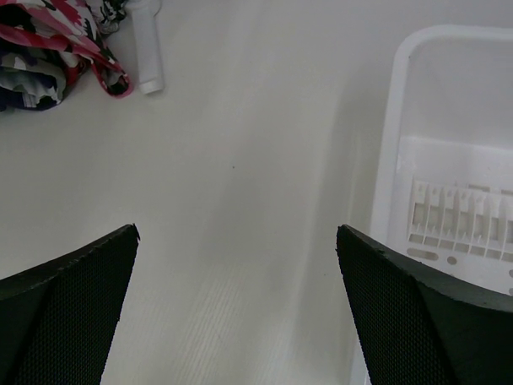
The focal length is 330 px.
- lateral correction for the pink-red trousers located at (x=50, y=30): Left.
